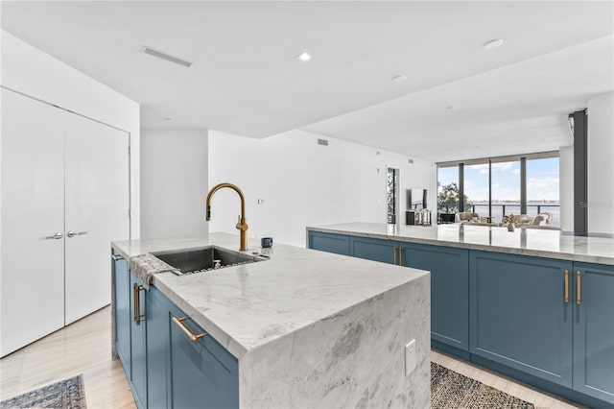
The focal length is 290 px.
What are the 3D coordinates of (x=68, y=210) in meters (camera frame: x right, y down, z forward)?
(-2.35, 0.06, 2.88)

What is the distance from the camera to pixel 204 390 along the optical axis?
0.89 m

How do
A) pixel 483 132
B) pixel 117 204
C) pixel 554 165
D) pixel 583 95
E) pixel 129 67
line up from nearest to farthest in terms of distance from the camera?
pixel 129 67 < pixel 117 204 < pixel 583 95 < pixel 483 132 < pixel 554 165

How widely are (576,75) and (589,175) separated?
1439 millimetres

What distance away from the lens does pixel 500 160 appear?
32.8ft

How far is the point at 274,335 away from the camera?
0.73m

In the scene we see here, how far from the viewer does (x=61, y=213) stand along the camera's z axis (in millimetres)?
2814

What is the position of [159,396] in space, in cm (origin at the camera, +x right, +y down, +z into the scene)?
(-63, 82, 125)

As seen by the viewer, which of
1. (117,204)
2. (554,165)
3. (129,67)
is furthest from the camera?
(554,165)

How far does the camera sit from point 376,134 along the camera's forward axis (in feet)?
21.9

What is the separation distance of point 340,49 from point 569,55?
246 cm

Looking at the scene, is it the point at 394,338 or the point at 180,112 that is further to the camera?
the point at 180,112

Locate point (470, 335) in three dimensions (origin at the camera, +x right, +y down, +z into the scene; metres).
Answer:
(1.18, 0.95, 2.12)

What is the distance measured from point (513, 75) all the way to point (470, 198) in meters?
8.33

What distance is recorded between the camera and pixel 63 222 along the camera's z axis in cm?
284

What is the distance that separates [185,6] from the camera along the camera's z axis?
1.88 meters

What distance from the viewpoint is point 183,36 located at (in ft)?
7.30

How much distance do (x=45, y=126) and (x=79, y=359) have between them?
2028 millimetres

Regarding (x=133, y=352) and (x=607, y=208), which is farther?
(x=607, y=208)

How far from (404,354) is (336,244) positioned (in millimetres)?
1913

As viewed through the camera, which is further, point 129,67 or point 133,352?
point 129,67

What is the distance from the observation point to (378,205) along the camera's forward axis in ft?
27.1

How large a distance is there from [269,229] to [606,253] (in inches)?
188
